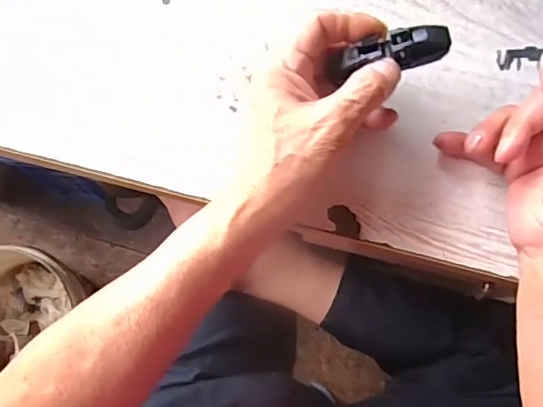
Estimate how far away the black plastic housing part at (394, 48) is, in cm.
31.0
